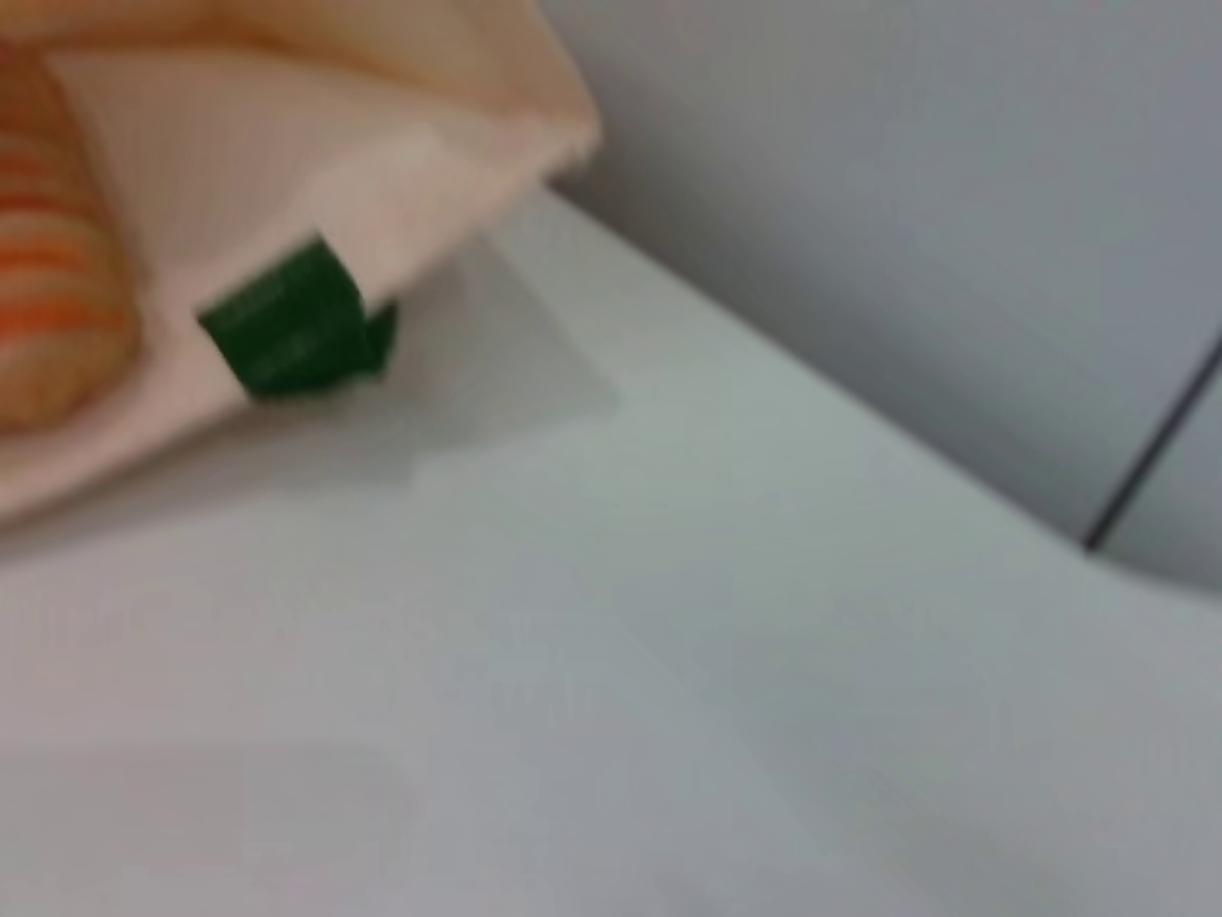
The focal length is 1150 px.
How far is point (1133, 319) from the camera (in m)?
0.325
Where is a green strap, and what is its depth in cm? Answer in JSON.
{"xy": [294, 333], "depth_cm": 30.1}
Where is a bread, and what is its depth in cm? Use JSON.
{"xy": [65, 339], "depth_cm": 29.5}
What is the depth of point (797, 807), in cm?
27.4
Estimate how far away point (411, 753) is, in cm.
27.1
